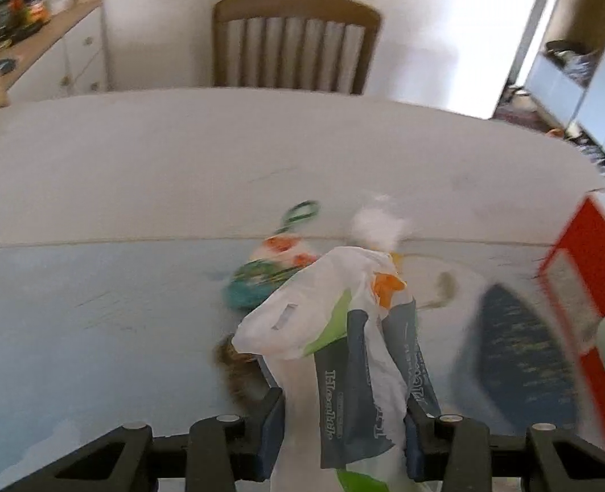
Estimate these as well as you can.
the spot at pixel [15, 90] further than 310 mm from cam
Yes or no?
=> Yes.
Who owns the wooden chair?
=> The photo can't show that.
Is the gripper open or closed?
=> It is partly open, with its two fingers on either side of a plastic bag.
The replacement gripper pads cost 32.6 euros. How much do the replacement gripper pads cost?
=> 32.6 euros.
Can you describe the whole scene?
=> A black gripper is at a pale round table with a white, grey and green plastic bag between its fingers. Behind the bag are a small colourful bundle with a green loop and a crumpled white item, and part of a red and white box shows at the right edge. A wooden chair stands on the far side of the table, with white cabinets in the background.
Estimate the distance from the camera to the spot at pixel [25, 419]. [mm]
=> Roughly 237 mm.
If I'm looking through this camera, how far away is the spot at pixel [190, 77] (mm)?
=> Roughly 1192 mm.
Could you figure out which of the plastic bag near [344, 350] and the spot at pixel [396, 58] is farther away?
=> The spot at pixel [396, 58].
